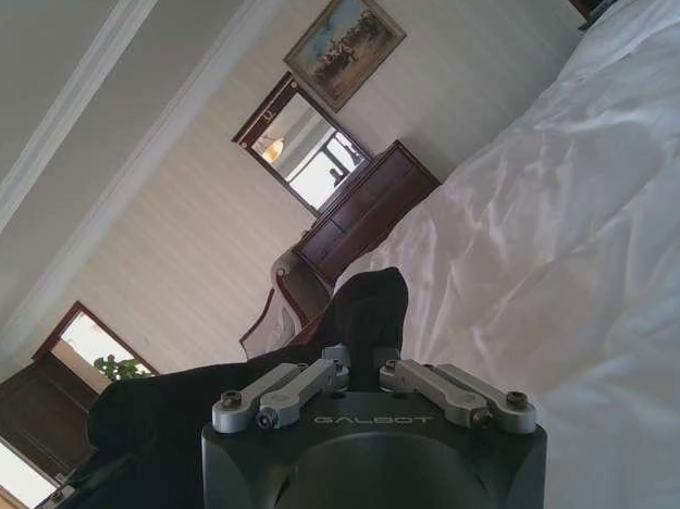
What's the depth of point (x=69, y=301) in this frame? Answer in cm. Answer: about 418.9cm
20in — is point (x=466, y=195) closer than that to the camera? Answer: no
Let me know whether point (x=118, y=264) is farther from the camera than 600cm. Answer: no
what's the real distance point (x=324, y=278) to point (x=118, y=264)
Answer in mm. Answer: about 2120mm
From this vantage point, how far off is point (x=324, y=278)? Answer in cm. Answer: about 334.0cm
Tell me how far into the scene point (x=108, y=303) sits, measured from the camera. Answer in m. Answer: about 4.144m
